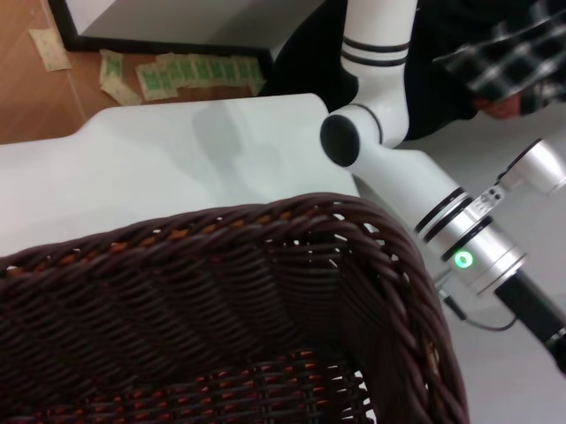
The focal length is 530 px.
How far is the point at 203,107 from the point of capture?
0.78 meters

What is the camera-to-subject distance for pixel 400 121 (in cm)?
56.9

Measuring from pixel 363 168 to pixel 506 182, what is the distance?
0.461 feet

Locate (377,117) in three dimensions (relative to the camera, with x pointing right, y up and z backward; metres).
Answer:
(0.090, 0.098, -0.550)

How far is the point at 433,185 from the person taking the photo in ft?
1.74

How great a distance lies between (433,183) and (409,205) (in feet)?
0.11

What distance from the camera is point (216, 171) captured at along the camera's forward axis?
76.8cm

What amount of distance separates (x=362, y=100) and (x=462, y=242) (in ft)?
0.58

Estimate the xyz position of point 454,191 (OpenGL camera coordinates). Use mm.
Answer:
(163, 22, -530)

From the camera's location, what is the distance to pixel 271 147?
87.3 centimetres

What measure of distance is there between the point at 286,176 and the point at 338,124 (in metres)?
0.34

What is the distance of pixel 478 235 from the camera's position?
51.9 centimetres

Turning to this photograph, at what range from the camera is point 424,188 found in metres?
0.53

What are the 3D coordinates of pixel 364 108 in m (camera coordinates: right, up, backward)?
(0.078, 0.108, -0.549)

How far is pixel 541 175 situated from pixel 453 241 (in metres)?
0.10

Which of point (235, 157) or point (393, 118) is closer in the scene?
point (393, 118)

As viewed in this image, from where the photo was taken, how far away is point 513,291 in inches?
20.76

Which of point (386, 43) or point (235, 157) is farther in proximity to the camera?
point (235, 157)

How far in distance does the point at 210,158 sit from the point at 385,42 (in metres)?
0.33

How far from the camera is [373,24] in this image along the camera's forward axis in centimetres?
52.5
